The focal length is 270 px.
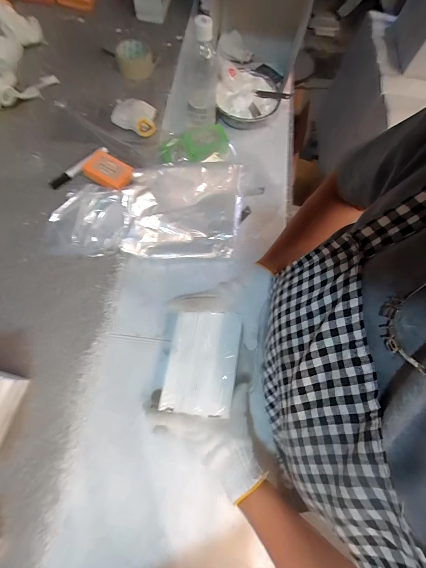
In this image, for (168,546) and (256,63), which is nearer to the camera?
(168,546)

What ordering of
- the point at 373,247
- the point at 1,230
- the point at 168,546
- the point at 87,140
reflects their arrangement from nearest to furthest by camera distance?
1. the point at 373,247
2. the point at 168,546
3. the point at 1,230
4. the point at 87,140

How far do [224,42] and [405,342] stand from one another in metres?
0.809

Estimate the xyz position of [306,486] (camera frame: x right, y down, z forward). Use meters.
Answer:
(0.073, 0.158, 0.208)

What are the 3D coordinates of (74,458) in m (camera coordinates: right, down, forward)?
(-0.212, 0.266, 0.408)

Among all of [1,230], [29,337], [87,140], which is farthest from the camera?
[87,140]

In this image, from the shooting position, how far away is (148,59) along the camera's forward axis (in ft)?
2.330

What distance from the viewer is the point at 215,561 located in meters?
0.372

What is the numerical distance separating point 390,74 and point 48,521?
1.589 meters

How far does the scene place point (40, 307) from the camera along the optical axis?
48.3cm

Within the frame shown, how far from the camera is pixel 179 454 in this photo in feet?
1.320

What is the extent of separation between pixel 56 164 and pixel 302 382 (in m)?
0.647

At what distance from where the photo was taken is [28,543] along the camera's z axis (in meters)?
0.373

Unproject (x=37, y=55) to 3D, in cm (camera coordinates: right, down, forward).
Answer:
(-46.0, -60.0, 70.0)

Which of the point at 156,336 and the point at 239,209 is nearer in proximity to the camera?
the point at 156,336

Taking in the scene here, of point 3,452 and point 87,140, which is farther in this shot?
point 87,140

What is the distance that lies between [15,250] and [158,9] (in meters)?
0.803

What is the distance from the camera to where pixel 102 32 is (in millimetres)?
777

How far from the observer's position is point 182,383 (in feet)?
1.258

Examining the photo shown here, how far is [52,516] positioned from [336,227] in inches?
23.56

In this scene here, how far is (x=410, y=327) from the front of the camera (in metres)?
0.171

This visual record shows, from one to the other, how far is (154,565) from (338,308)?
0.434m

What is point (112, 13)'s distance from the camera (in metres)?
0.777
